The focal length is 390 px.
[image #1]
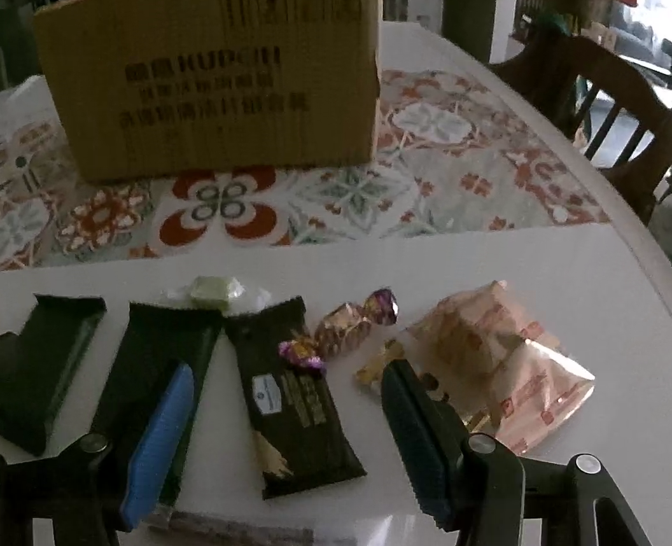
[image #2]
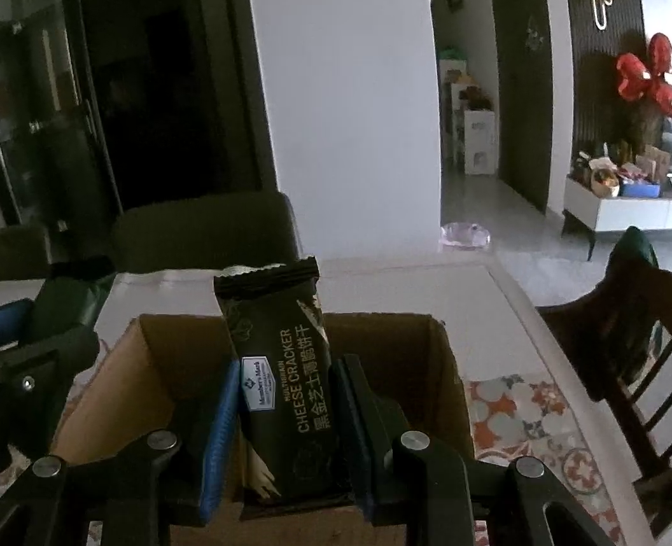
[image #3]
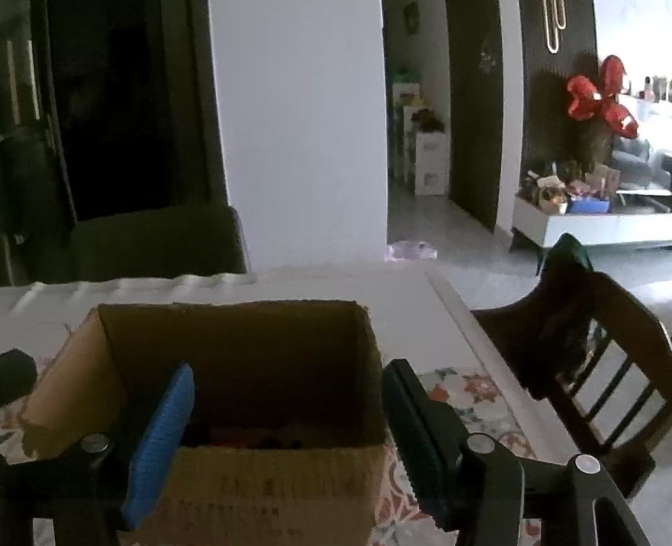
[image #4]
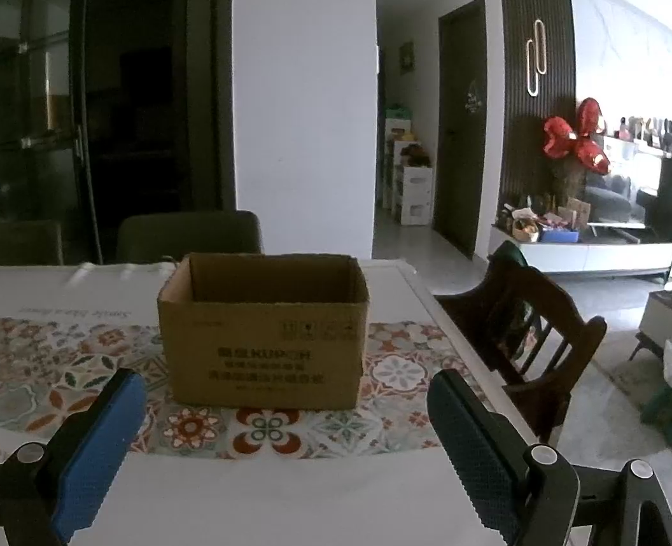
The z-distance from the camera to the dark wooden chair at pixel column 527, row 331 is 28.2 inches.
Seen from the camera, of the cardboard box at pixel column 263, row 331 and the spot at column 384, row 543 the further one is the cardboard box at pixel column 263, row 331.
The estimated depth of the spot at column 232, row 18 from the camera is 50.9 inches.
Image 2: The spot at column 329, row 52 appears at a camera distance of 45.0 inches.
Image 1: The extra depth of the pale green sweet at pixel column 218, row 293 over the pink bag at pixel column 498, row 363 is 2.0 inches.
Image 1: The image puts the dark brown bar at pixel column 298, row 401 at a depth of 6.0 inches.
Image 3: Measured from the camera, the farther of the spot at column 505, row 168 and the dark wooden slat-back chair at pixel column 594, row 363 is the spot at column 505, row 168.
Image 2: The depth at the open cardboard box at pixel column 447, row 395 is 8.8 inches.
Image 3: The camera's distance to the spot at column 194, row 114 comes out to 52.1 inches.
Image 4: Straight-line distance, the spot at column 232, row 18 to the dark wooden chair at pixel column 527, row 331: 58.8 inches.
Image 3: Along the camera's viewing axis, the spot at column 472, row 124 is 113.7 inches out.
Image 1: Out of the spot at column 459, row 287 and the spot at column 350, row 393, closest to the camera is the spot at column 350, row 393.
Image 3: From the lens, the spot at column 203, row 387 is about 13.3 inches away.
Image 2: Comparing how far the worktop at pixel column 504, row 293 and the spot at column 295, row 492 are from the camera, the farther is the worktop at pixel column 504, row 293.
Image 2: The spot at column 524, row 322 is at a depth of 18.7 inches.
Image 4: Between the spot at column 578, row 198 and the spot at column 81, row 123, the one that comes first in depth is the spot at column 81, row 123.
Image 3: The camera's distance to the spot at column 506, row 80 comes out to 87.1 inches.
